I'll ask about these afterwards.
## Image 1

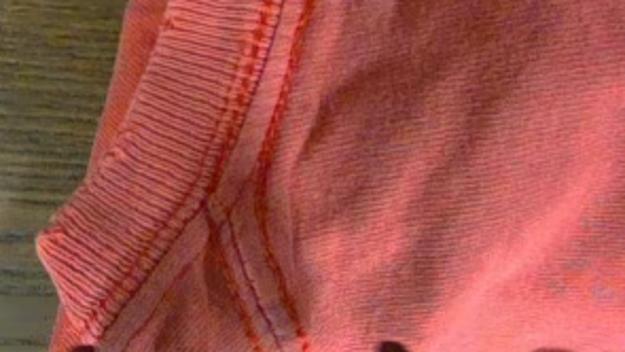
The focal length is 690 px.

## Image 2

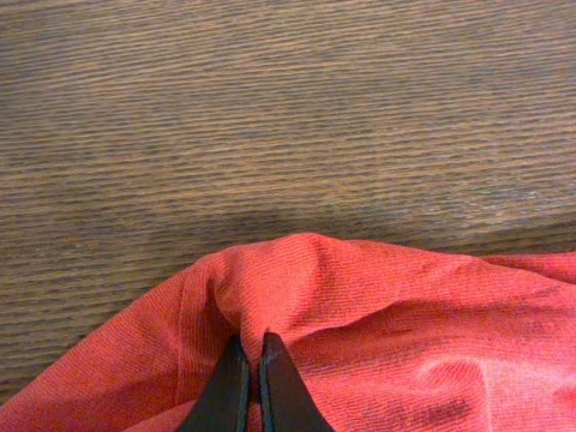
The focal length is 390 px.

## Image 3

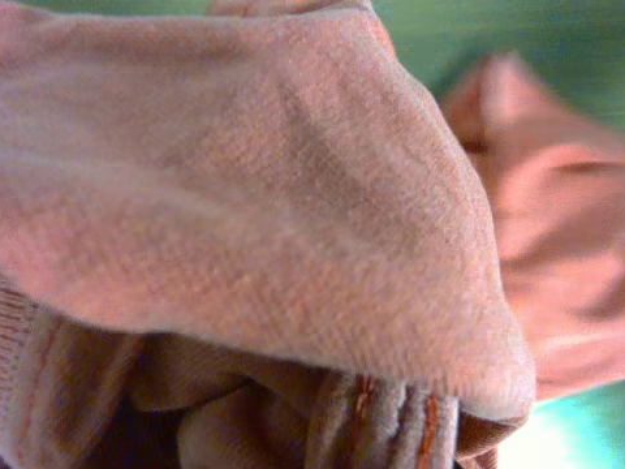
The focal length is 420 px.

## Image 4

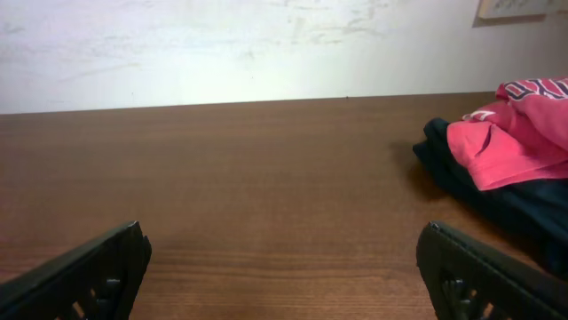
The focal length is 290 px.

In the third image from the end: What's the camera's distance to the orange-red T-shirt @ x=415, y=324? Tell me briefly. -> Estimated at 102 millimetres.
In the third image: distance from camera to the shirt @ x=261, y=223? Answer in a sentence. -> The camera is 89 millimetres from the shirt @ x=261, y=223.
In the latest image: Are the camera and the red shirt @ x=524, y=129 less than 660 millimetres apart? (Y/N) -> Y
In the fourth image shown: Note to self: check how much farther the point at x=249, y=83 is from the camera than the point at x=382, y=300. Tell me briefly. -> Looks like 348 millimetres.
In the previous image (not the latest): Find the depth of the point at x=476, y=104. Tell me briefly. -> Approximately 266 millimetres.
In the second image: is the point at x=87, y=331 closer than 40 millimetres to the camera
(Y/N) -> N
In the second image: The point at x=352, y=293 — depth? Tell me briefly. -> Looks like 101 millimetres.
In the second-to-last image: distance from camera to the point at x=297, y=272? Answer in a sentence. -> It's 83 millimetres away.
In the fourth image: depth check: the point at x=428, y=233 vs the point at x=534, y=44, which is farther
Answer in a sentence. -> I'd go with the point at x=534, y=44.
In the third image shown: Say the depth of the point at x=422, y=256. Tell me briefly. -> 88 millimetres from the camera.
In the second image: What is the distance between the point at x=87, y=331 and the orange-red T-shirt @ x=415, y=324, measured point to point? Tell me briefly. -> Close to 89 millimetres.
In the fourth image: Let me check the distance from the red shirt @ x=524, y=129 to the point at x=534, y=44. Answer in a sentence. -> It comes to 383 millimetres.
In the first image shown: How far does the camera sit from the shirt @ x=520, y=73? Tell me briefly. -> Roughly 113 millimetres.
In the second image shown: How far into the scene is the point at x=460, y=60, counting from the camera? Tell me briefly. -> 127 millimetres or so.
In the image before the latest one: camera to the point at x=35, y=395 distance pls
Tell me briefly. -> 98 millimetres or so.
